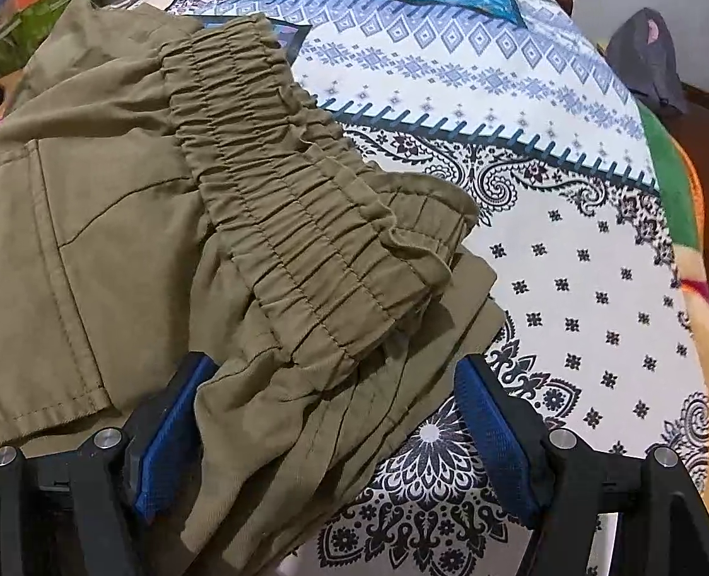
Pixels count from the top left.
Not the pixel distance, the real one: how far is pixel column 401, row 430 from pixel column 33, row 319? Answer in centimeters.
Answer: approx. 12.9 centimeters
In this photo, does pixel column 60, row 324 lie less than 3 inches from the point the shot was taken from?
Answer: no
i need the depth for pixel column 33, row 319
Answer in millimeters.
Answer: approx. 98 millimeters
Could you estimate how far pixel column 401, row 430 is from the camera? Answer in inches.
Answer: approx. 4.7 inches
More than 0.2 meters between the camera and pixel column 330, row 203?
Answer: no
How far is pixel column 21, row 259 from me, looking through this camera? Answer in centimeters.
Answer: approx. 10.0 centimeters
